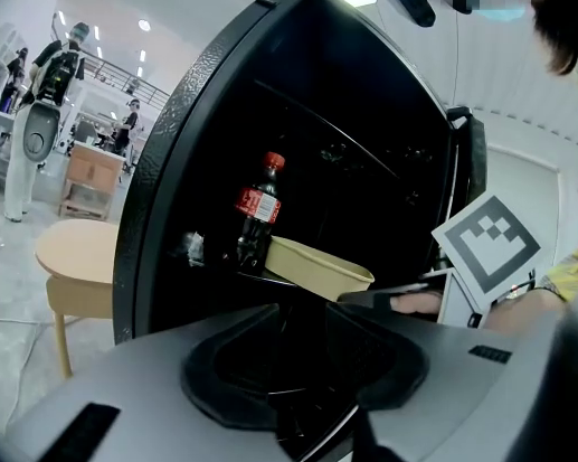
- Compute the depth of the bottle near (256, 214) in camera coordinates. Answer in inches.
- 7.9 in
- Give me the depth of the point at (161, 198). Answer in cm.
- 9.4 cm
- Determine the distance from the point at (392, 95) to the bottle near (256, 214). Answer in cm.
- 25.8 cm
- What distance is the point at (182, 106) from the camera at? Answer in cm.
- 8.5 cm
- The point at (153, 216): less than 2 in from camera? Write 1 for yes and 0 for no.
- 0
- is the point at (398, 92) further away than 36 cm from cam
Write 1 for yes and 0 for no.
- 0
